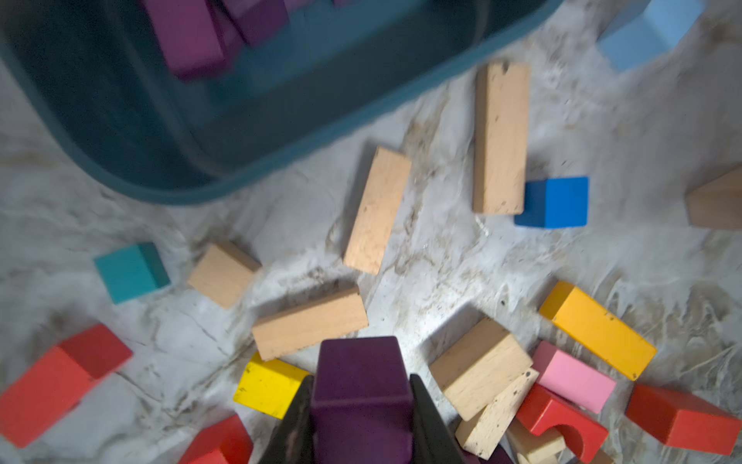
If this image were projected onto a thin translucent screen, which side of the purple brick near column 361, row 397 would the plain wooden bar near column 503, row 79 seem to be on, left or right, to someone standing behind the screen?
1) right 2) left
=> 2)
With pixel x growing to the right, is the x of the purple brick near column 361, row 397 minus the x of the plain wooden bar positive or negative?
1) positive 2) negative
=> 2)
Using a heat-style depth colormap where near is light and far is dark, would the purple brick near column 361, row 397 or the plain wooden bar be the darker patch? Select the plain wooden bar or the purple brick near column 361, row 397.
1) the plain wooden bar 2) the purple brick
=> 1)
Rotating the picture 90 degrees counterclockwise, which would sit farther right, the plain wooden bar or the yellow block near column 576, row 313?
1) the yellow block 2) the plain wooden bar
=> 1)
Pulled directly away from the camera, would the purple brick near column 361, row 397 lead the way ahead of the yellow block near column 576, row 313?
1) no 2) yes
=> 1)
